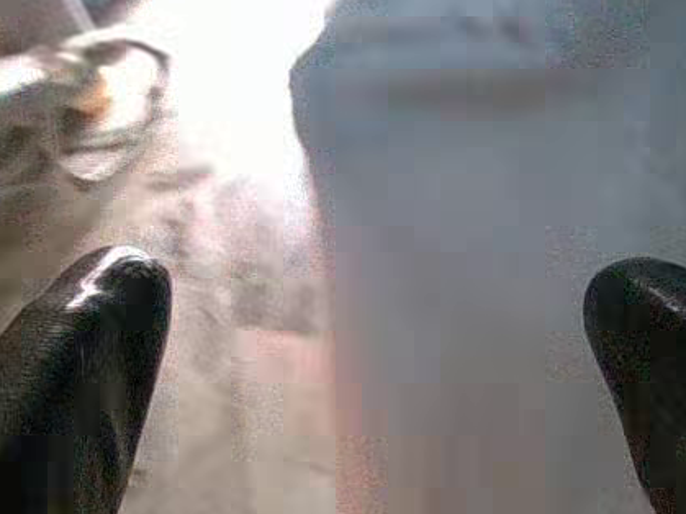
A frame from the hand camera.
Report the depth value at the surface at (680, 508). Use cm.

7.8 cm

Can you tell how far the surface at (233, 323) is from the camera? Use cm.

105.8 cm

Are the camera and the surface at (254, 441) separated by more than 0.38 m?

yes

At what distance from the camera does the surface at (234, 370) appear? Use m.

0.989 m

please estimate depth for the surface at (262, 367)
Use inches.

38.4 in

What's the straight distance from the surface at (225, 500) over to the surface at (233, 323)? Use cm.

29.2 cm

